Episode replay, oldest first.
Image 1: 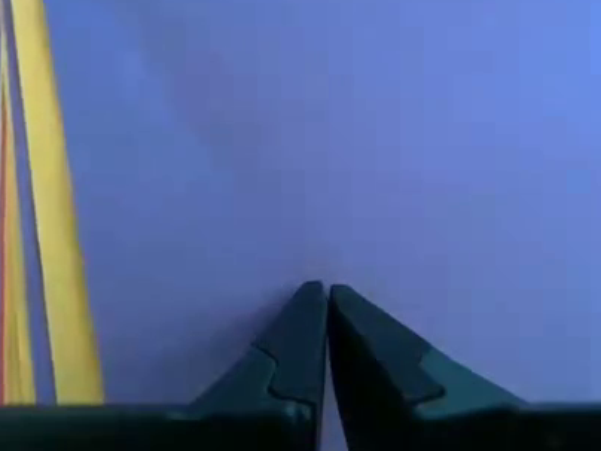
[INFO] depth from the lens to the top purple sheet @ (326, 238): 10.7 cm
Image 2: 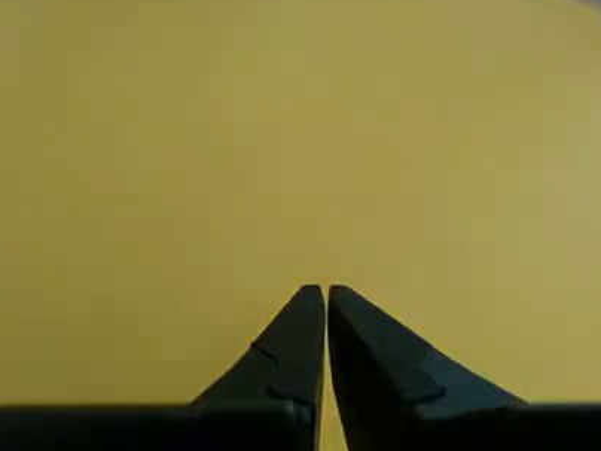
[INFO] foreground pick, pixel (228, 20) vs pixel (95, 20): pixel (95, 20)
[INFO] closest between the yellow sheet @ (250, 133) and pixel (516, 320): the yellow sheet @ (250, 133)
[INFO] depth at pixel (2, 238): 11.9 cm
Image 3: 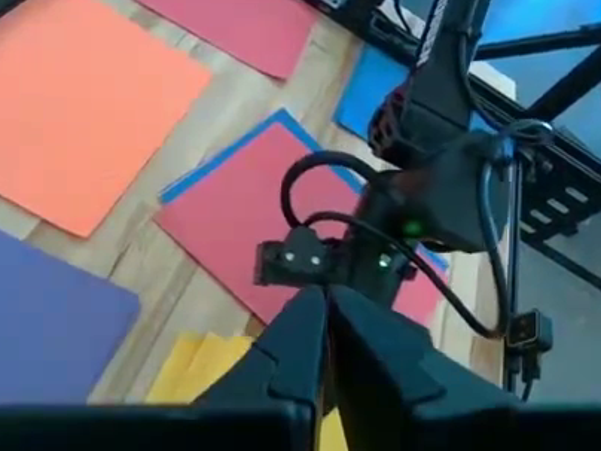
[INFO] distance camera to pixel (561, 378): 181.3 cm
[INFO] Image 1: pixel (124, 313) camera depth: 9.7 cm
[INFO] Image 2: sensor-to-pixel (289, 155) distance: 16.2 cm
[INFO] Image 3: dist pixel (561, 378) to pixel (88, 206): 188.5 cm
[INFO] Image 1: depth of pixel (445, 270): 11.1 cm
